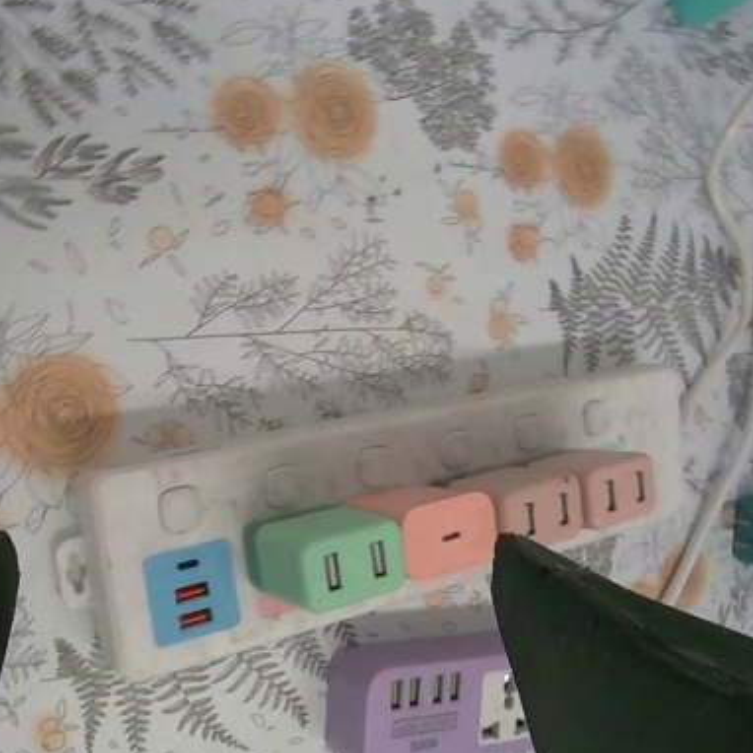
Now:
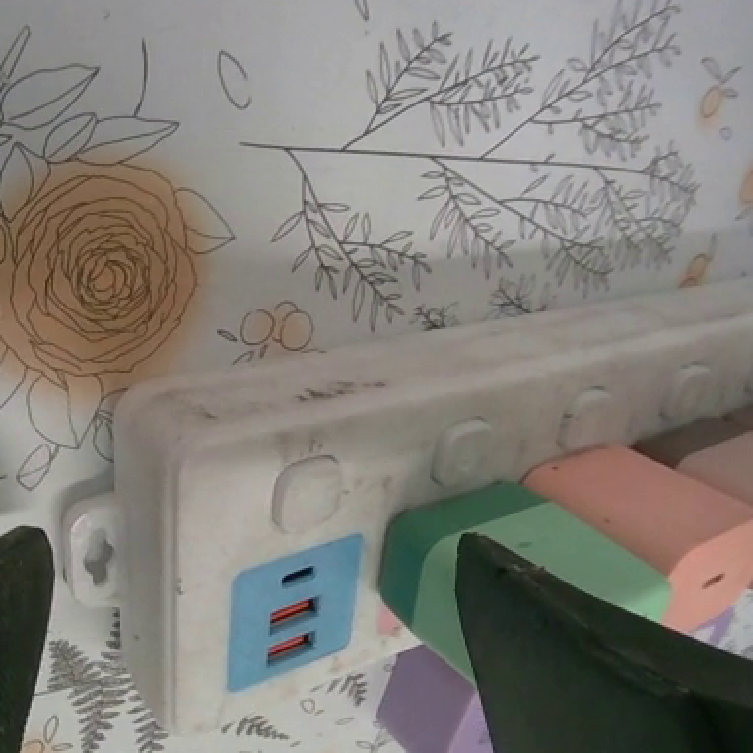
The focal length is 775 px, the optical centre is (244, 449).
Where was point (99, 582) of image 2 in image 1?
[79, 592]
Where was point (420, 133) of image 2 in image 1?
[232, 323]
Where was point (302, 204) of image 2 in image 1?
[168, 366]
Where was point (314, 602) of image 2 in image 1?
[205, 585]
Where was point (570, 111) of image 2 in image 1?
[330, 301]
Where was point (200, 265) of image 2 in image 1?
[115, 402]
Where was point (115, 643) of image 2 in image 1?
[97, 645]
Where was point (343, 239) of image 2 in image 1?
[199, 383]
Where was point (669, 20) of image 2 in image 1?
[380, 247]
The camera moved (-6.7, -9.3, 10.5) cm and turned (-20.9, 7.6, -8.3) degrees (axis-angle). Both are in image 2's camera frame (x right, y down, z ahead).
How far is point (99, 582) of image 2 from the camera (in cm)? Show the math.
In image 1: (79, 592)
Lens distortion: small
With the camera's turn undone = (79, 592) rotated by (20.9, -7.6, 8.3) degrees = (-33, 272)
Disparity in y = 272 - 582 = -310 px
Pixels from centre = 272 - 449 = -177 px
Depth = (focal length · move down - pixels from centre · move ahead) / disparity = (775 · (-9.3) - (-177) · 10.5) / (-310) = (-7207.5 - (-1858.5)) / (-310) = -5349 / (-310) = 17.3 cm
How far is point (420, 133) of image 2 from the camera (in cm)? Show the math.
In image 1: (232, 323)
Lens distortion: small
With the camera's turn undone = (232, 323) rotated by (20.9, -7.6, 8.3) degrees = (162, -12)
Disparity in x = 162 - 420 = -258 px
Pixels from centre = 162 - 244 = -82 px
Depth = (focal length · move right - pixels from centre · move ahead) / disparity = (775 · (-6.7) - (-82) · 10.5) / (-258) = (-5192.5 - (-861)) / (-258) = -4331.5 / (-258) = 16.8 cm
